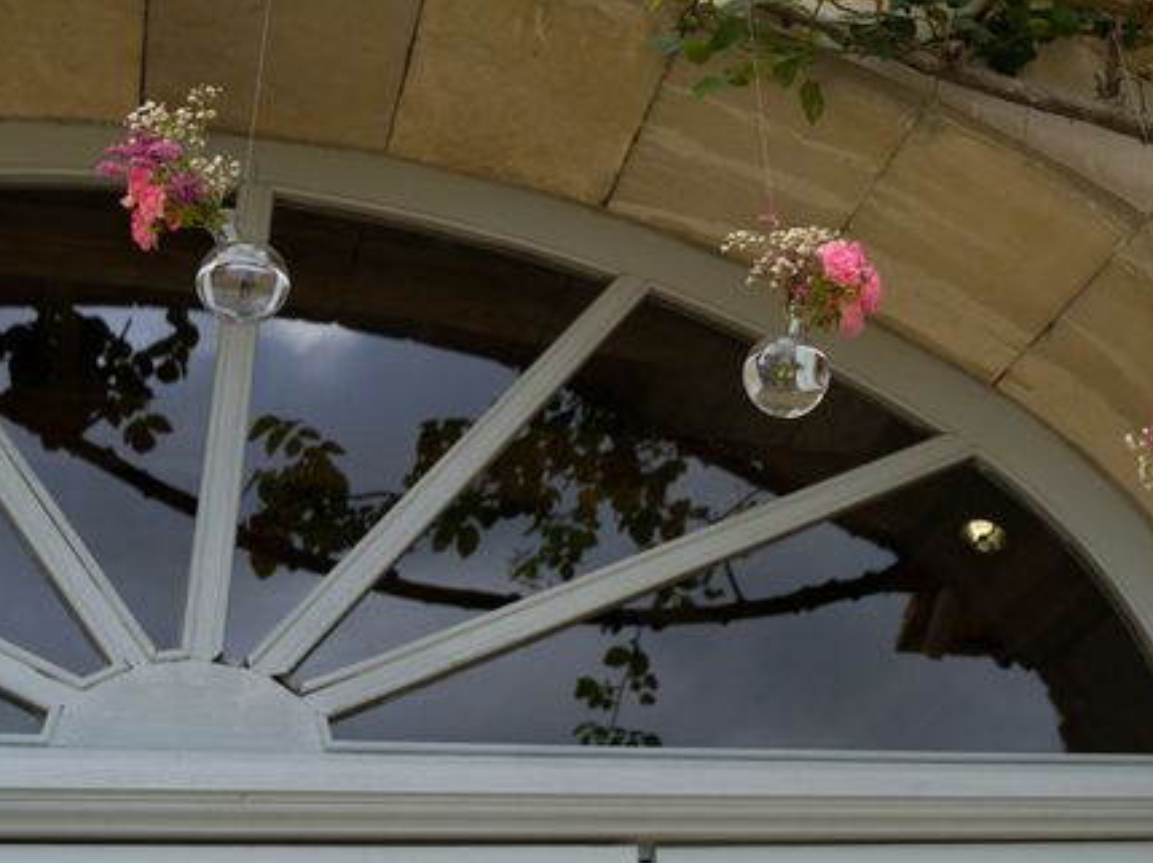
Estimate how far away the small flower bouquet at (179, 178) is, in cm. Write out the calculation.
Edges: (153, 100), (191, 229)
Real span ≈ 14.9 cm
Apparent span = √((191 − 153)² + (229 − 100)²) = 134 px
Focal length ≈ 1860 px
Depth = focal length × real span ÷ apparent span = 1860 × 14.9 ÷ 134 = 206.8 cm
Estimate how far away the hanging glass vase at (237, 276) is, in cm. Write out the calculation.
Edges: (206, 255), (281, 309)
Real span ≈ 10.1 cm
Apparent span = √((281 − 206)² + (309 − 255)²) = 92 px
Depth = focal length × real span ÷ apparent span = 1860 × 10.1 ÷ 92 = 204.2 cm
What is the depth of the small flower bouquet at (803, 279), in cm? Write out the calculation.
Edges: (733, 231), (859, 331)
Real span ≈ 18.9 cm
Apparent span = √((859 − 733)² + (331 − 231)²) = 161 px
Depth = focal length × real span ÷ apparent span = 1860 × 18.9 ÷ 161 = 218.3 cm
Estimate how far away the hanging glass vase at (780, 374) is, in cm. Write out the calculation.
Edges: (753, 406), (823, 350)
Real span ≈ 10.1 cm
Apparent span = √((823 − 753)² + (406 − 350)²) = 90 px
Depth = focal length × real span ÷ apparent span = 1860 × 10.1 ÷ 90 = 208.7 cm
